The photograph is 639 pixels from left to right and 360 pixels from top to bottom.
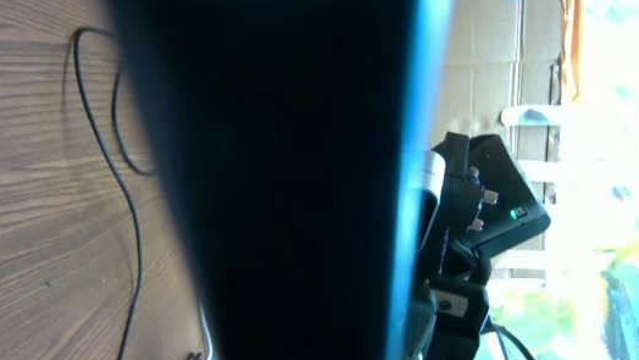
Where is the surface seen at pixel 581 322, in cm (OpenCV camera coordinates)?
(76.2, 41.6, 111.9)

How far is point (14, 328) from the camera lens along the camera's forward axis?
321 mm

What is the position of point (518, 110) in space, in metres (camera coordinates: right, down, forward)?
(0.512, -0.178, 1.015)

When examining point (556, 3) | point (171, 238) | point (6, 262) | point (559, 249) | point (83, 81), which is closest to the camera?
point (6, 262)

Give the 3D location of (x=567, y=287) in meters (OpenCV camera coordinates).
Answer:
(0.705, 0.305, 1.098)

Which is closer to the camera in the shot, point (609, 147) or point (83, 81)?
point (83, 81)

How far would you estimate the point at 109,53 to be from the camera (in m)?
0.488

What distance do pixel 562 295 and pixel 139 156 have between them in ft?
3.777

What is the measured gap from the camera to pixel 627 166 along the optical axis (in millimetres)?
1035

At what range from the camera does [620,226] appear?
1066 mm

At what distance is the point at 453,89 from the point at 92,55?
82.2cm

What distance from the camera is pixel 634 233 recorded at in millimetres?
1070

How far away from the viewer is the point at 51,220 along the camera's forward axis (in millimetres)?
373

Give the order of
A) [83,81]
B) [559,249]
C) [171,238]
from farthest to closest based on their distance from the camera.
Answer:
[559,249]
[171,238]
[83,81]

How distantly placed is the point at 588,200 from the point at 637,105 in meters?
0.267

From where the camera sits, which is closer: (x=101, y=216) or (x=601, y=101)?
(x=101, y=216)

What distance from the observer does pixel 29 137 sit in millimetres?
352

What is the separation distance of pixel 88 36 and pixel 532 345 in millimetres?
1295

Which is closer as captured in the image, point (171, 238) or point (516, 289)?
point (171, 238)

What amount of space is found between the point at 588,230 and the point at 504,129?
37.5cm

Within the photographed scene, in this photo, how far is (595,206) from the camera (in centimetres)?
105.6

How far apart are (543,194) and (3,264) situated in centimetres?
112.8

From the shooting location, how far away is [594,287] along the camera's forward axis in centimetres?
109.8
